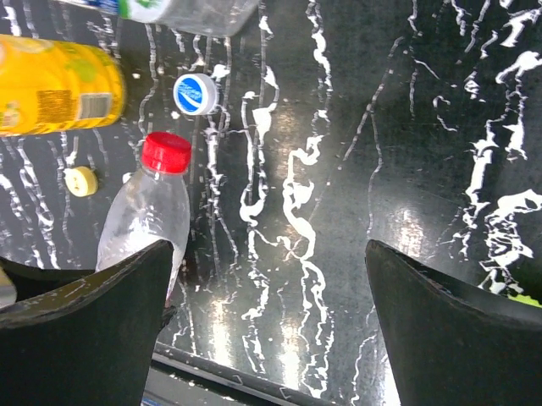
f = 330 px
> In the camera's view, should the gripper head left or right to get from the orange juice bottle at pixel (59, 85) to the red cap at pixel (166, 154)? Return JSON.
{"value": "right"}
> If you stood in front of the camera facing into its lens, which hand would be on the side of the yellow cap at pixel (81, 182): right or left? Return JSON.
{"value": "right"}
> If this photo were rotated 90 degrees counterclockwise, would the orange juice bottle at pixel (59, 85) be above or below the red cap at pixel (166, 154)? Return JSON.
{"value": "below"}
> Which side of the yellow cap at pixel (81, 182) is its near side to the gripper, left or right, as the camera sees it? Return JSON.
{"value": "right"}
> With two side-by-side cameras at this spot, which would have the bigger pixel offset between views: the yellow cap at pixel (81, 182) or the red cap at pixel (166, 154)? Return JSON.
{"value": "the red cap"}
